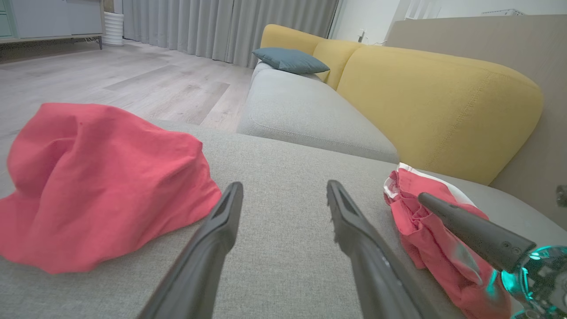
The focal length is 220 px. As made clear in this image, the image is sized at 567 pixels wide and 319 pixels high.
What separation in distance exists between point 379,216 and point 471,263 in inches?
4.87

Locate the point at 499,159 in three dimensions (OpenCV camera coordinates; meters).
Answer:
(0.704, -0.031, 0.678)

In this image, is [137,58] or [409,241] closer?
[409,241]

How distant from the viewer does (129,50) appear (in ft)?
8.36

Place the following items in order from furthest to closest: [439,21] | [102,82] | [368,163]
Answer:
[102,82] → [439,21] → [368,163]

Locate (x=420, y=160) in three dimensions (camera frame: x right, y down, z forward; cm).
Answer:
(46.1, -3.1, 72.5)

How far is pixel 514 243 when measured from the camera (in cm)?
15.8

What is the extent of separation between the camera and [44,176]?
0.16 m

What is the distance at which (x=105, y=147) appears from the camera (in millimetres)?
179

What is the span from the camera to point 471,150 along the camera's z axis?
2.141 feet

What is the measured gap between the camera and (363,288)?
0.07m

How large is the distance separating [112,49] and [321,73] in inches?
94.79

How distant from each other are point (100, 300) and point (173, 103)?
5.064 feet

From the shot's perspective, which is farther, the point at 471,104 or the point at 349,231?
the point at 471,104

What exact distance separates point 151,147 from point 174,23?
12.754ft

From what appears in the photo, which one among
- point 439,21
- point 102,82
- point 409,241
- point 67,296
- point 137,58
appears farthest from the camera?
point 137,58

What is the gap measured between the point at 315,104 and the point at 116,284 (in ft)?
2.67

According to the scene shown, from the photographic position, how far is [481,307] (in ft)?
0.64

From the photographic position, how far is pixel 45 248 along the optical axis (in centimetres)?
15.1

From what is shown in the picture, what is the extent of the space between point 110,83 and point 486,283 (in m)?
2.09

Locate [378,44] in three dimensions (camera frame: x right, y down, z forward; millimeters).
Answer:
(782, -1040, 1766)

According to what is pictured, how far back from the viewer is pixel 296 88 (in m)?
1.05

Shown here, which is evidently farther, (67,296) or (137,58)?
(137,58)
